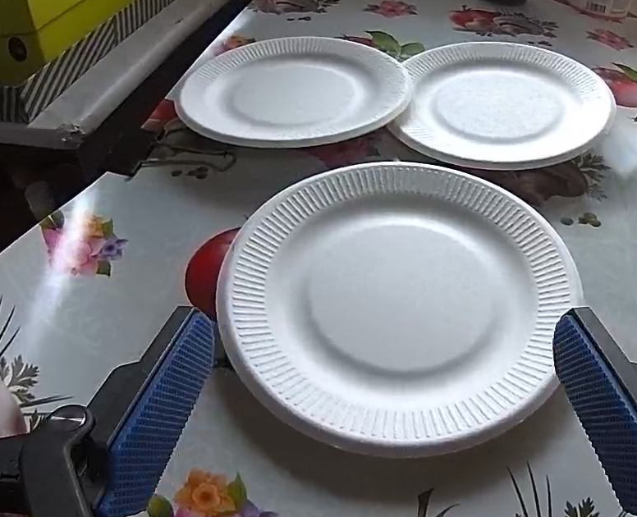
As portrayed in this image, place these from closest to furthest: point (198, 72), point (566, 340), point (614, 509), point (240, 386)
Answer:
point (566, 340)
point (614, 509)
point (240, 386)
point (198, 72)

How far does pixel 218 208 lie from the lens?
300 millimetres

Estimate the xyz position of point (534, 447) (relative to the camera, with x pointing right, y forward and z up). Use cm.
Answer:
(8.8, 19.0, -8.3)

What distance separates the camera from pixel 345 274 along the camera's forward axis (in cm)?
26.0

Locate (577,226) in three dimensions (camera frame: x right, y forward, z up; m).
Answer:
(0.152, 0.270, 0.015)

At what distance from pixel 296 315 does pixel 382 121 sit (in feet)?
0.479

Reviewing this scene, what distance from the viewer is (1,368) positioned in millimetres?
193

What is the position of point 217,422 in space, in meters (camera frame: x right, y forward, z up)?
(-0.045, 0.211, -0.072)

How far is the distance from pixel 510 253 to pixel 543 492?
0.423ft

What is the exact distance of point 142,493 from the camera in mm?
80

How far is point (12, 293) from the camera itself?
0.218 m

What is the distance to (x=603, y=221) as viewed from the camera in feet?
0.888

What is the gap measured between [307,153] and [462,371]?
0.181 metres

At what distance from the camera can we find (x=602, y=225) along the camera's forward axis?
10.57 inches

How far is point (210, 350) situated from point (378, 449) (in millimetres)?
99

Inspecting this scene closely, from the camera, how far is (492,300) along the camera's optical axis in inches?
9.50

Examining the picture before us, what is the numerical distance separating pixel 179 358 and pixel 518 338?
0.561 ft

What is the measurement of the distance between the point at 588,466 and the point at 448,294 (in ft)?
0.361

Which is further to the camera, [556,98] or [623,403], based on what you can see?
[556,98]

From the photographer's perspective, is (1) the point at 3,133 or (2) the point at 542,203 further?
(1) the point at 3,133

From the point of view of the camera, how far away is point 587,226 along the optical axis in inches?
10.62

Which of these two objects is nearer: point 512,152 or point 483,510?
point 483,510

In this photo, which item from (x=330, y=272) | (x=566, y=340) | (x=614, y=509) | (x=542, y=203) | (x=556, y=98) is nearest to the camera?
(x=566, y=340)
